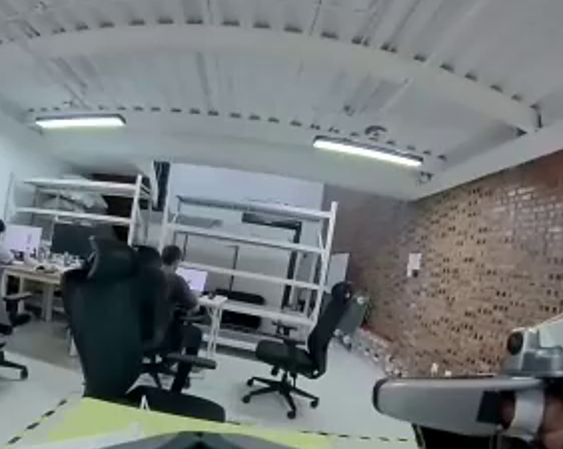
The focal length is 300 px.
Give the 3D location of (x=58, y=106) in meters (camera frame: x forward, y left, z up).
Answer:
(3.238, 2.779, 1.713)

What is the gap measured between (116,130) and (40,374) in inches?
129.93

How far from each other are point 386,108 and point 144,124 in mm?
2796

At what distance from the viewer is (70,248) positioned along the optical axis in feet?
9.019

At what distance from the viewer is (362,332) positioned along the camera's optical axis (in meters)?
4.660

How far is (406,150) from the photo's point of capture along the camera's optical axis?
4.030m

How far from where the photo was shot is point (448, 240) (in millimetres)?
3521

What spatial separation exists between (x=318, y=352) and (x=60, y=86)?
384.5 cm

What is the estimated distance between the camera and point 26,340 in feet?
6.790

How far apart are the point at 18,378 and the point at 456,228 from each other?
14.567 feet

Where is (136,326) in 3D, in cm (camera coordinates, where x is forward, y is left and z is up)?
(115.5, 62.3, -43.9)

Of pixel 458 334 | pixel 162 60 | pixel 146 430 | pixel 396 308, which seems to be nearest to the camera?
pixel 146 430

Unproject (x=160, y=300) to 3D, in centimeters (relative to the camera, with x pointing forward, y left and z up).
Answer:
(188.5, 81.1, -50.7)

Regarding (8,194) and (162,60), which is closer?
(162,60)

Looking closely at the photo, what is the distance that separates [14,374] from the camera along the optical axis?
144.9 cm

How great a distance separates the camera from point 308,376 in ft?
7.422

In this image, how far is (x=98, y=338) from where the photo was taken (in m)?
0.864

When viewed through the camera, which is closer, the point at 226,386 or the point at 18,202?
the point at 226,386

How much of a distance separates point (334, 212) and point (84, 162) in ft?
12.936

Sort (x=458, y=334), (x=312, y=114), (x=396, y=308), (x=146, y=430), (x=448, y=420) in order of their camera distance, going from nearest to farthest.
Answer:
(x=448, y=420) → (x=146, y=430) → (x=458, y=334) → (x=312, y=114) → (x=396, y=308)

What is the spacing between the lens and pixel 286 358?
217.8 centimetres

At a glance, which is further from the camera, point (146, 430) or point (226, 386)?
point (226, 386)

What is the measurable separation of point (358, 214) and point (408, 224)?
209.5 cm
